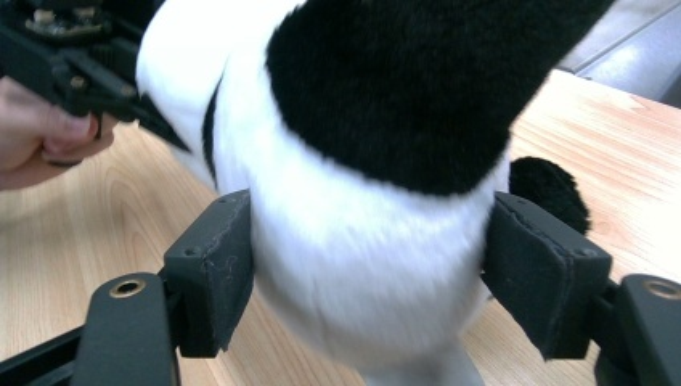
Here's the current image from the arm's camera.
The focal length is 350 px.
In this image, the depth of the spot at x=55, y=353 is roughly 59 mm.
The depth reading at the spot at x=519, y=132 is 335 mm.
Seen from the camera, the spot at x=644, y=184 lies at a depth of 275 mm.
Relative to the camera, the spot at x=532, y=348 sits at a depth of 202 mm.
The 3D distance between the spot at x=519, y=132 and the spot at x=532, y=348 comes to 209 mm.
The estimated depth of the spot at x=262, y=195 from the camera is 98 mm.
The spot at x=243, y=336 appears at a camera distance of 227 mm.
